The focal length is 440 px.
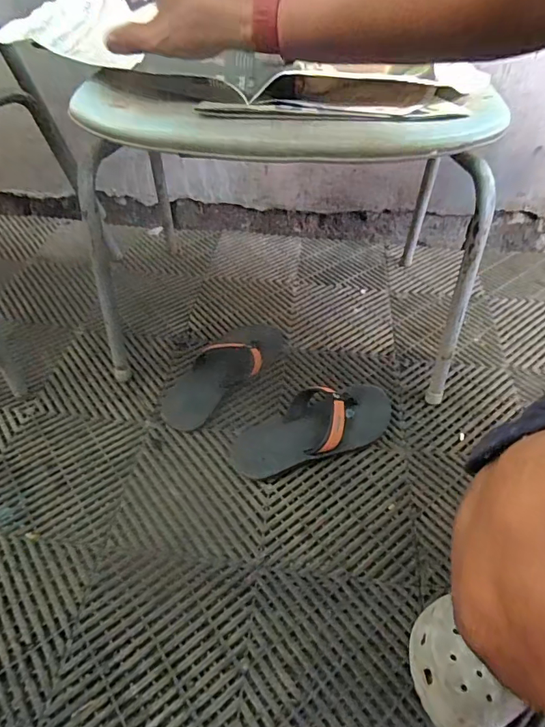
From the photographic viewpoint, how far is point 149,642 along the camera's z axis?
49.3cm

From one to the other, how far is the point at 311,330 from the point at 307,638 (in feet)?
1.762

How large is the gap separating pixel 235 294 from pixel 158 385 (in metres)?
0.289

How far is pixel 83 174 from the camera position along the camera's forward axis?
0.565 meters

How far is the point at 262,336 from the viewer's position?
85.3 cm

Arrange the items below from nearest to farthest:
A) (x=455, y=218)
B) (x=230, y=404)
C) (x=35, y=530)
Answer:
(x=35, y=530), (x=230, y=404), (x=455, y=218)

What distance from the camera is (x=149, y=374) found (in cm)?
79.0

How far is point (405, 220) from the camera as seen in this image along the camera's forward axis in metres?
1.220

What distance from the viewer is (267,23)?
363 mm

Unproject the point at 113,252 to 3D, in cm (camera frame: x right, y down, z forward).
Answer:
(-37.0, -25.7, 103.7)

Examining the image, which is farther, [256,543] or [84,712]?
[256,543]

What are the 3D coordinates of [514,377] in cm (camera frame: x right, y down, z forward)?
(43.2, 2.6, 79.2)

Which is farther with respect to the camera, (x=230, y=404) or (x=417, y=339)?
(x=417, y=339)

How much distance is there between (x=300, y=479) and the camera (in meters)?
0.642

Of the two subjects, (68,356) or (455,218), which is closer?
(68,356)

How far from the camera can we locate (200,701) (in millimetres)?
454

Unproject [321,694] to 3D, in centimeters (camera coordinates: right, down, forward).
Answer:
(5.2, 35.4, 46.0)

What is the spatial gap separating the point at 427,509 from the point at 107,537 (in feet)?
1.434

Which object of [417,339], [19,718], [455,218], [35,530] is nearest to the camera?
[19,718]

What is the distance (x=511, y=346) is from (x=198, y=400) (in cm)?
60.3

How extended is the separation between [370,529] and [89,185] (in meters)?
0.581

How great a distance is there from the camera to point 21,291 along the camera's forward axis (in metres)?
0.931

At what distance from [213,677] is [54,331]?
66.2 centimetres
